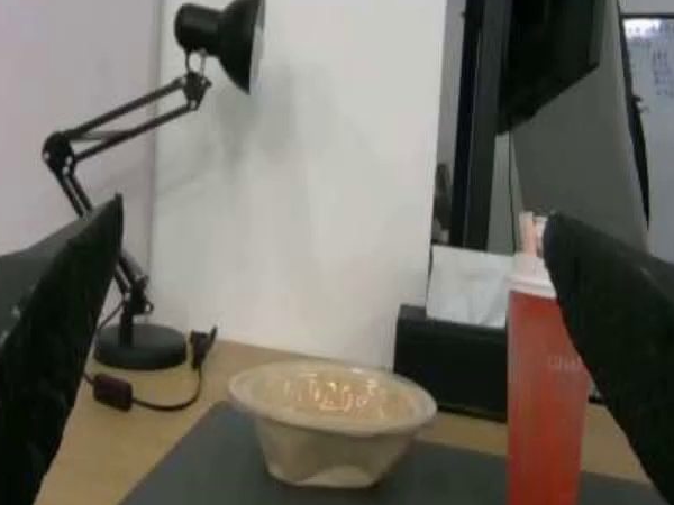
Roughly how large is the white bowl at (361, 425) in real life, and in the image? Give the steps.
Actual span ≈ 15.6 cm
Edges: (255, 420), (420, 428)
Apparent span = √((420 - 255)² + (428 - 420)²) = 165 px
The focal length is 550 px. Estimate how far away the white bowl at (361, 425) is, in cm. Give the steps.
Distance = focal length · actual span / apparent span = 550 · 15.6 / 165 = 52.0 cm
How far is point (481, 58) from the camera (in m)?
1.039
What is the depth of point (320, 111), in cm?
99.0
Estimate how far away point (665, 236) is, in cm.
255.2
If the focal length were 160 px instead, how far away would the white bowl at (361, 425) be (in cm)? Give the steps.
Distance = focal length · actual span / apparent span = 160 · 15.6 / 165 = 15.1 cm
